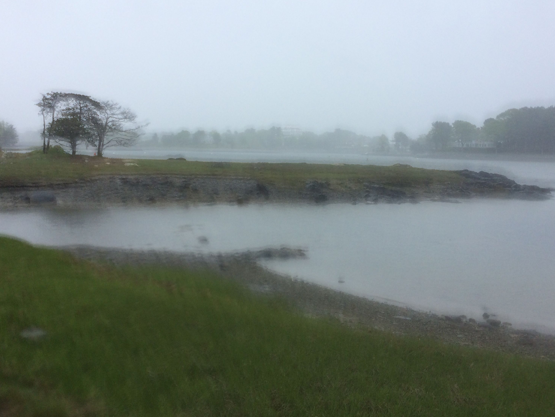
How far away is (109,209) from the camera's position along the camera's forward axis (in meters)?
23.8

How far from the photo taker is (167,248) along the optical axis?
1462cm

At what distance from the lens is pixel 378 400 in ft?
14.9

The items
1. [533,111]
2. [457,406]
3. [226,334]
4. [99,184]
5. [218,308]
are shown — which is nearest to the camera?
[457,406]

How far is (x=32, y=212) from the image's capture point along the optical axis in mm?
20968

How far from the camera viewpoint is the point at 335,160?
2980 inches

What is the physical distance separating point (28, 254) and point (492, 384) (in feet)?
26.7

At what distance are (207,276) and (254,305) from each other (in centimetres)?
238

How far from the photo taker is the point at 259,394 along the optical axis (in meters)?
4.45

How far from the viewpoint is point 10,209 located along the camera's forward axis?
21.7 metres

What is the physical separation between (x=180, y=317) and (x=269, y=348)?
4.60 feet

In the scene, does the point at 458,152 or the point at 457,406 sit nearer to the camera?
the point at 457,406

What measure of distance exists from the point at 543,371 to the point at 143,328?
221 inches

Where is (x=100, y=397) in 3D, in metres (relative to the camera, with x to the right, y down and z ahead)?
(-1.60, 1.70, 3.98)

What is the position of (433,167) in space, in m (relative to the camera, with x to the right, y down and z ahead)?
(22.91, -6.06, 63.39)

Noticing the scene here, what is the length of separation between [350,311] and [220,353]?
5185 mm

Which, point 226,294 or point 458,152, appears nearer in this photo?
point 226,294

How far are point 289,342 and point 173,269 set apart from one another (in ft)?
17.1

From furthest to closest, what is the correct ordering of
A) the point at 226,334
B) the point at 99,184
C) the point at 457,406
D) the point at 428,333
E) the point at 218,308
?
the point at 99,184, the point at 428,333, the point at 218,308, the point at 226,334, the point at 457,406

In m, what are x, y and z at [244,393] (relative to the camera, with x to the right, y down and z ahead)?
(-0.33, 1.87, 4.44)

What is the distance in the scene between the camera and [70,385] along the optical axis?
4.09 m

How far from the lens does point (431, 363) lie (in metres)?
5.82
